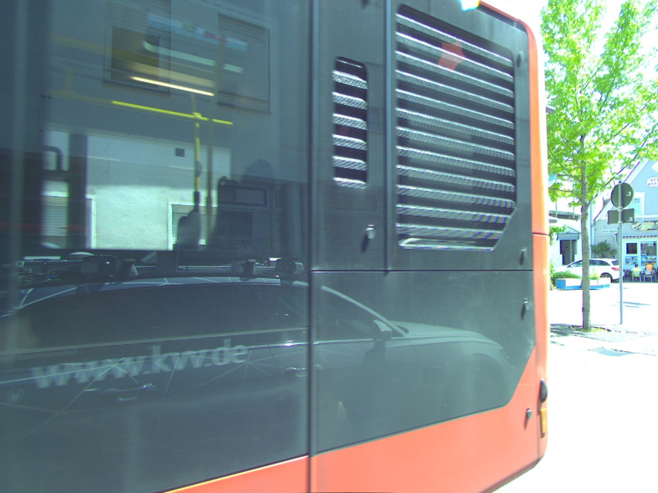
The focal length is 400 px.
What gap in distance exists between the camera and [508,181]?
2186mm

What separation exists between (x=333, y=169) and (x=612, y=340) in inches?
303

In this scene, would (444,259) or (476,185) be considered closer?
(444,259)

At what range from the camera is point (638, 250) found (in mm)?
27476

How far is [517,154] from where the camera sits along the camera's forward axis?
7.33 feet

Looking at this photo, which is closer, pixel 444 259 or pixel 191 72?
pixel 191 72

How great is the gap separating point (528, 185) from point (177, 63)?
192 cm

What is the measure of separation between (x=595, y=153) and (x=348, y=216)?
30.1 ft

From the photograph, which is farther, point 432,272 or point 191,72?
point 432,272

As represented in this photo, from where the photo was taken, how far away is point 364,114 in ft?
5.73

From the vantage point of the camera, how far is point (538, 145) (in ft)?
7.63

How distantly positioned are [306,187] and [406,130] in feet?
2.11

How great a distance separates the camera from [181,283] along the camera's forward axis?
11.9 ft

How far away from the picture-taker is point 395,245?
5.74 ft

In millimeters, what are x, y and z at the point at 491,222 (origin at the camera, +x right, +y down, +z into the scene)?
(895, -127, 2180)

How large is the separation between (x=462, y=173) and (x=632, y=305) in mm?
12604

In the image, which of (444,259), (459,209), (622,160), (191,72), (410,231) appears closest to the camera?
(191,72)

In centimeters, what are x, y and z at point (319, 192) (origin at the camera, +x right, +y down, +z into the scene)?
(-5, -26, 203)

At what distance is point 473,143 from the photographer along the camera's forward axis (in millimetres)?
2129

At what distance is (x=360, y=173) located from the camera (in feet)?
6.15

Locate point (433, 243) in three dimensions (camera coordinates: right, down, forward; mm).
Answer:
(474, -16, 1812)

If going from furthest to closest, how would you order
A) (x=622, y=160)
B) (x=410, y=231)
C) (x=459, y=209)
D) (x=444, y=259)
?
(x=622, y=160)
(x=459, y=209)
(x=444, y=259)
(x=410, y=231)

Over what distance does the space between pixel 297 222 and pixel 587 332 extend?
26.6 feet
